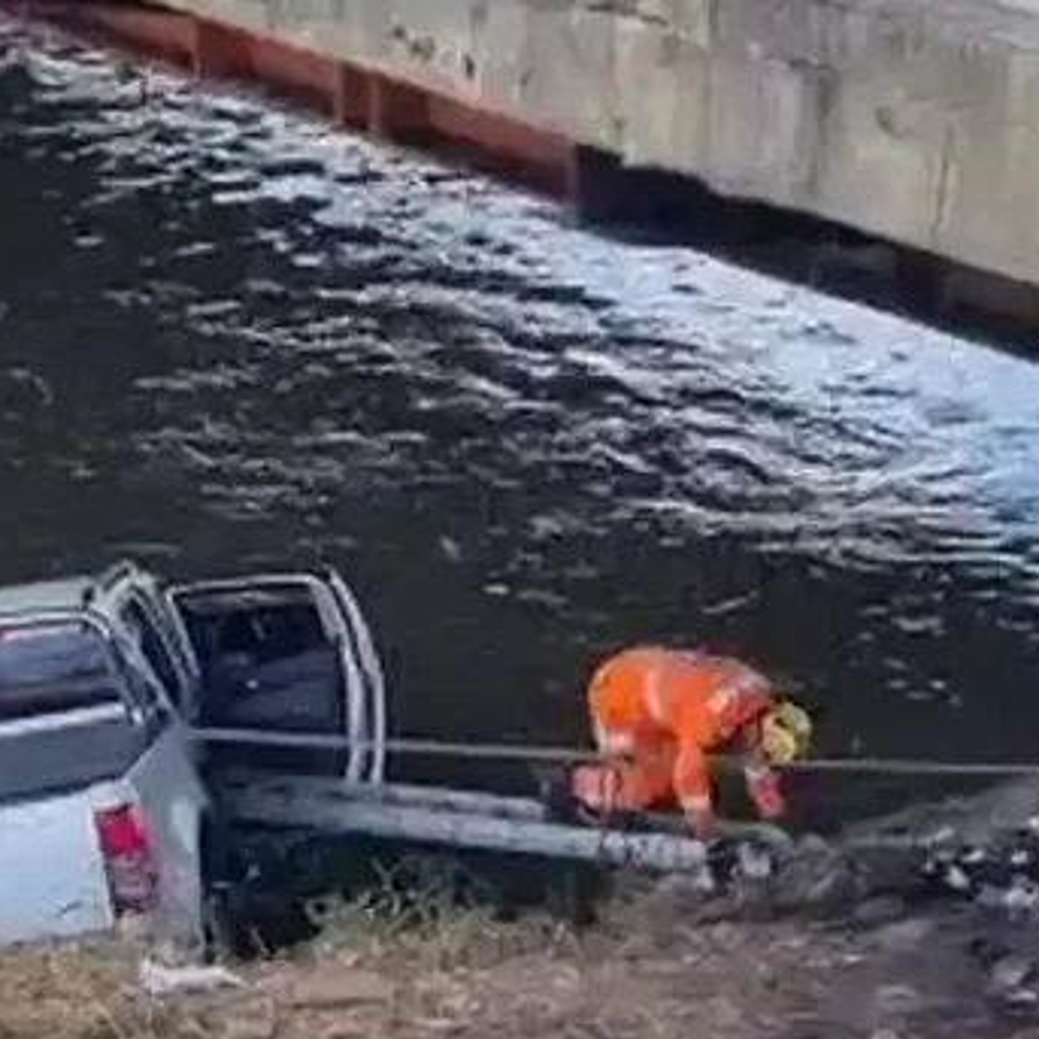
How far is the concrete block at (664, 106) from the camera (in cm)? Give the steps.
Opposite edges: (660, 26), (656, 167)
Actual size ≈ 34.8 cm
Size in pixels = sqrt((660 - 656)^2 + (167 - 26)^2) = 141 px
Focal length ≈ 3500 px
Depth = focal length * actual size / size in pixels = 3500 * 34.8 / 141 = 863.8 cm
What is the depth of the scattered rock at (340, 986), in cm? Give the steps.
Opposite edges: (288, 991), (392, 987)
Actual size ≈ 31.9 cm
Size in pixels = sqrt((392 - 288)^2 + (991 - 987)^2) = 104 px
Depth = focal length * actual size / size in pixels = 3500 * 31.9 / 104 = 1073.6 cm
